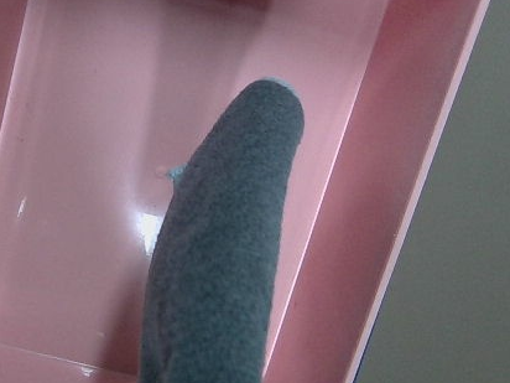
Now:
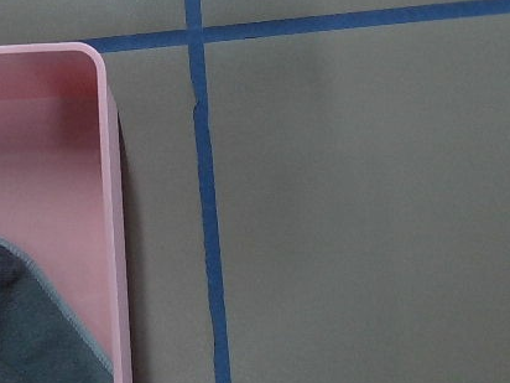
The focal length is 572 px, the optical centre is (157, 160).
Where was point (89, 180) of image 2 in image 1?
[334, 64]
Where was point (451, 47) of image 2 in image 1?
out of view
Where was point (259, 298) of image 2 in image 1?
[440, 219]
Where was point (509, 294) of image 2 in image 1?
out of view
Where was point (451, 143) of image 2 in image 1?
out of view
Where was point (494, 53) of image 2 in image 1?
out of view
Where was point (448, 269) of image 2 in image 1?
out of view
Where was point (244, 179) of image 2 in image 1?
[473, 110]
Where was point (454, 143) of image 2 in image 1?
out of view
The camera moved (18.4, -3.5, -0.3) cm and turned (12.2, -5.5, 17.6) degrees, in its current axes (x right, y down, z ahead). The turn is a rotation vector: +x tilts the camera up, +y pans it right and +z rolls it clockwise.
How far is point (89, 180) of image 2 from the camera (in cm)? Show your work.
In image 1: (334, 64)
Lens distortion: small
Corrected for the turn = (334, 64) rotated by (-12.2, 5.5, -17.6) degrees = (371, 126)
Shift in x = 371 - 89 = 282 px
Pixels from centre = 371 - 157 = 214 px
Depth = (focal length × move right - pixels from centre × move ahead) / shift = (572 × 18.4 - 214 × (-0.3)) / 282 = (10524.8 - (-64.2)) / 282 = 10589 / 282 = 37.5 cm
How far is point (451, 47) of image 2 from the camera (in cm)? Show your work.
In image 1: out of view, so can't triangulate
Depth by eye ≈ 36.4 cm
